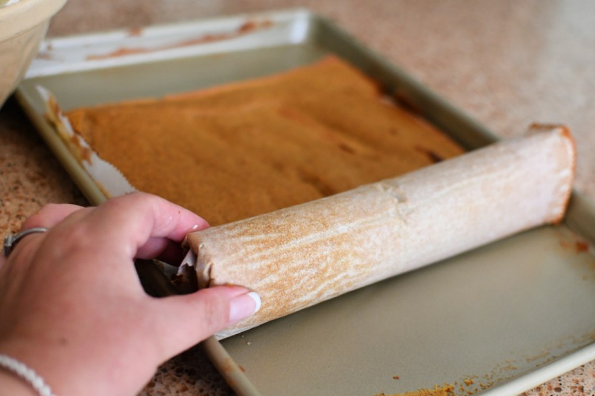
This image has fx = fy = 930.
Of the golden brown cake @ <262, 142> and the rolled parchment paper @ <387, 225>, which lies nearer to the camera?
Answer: the rolled parchment paper
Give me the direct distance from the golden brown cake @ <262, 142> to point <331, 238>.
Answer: roughly 0.180 m
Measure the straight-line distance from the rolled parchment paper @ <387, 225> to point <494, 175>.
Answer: roughly 0.096 m
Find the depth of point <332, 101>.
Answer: roughly 0.774 m
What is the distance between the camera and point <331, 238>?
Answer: roughly 0.536 m
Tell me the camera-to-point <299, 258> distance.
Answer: roughly 0.522 m
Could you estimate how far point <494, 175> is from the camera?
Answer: roughly 0.612 m
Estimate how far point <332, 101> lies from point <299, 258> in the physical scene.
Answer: roughly 0.278 m
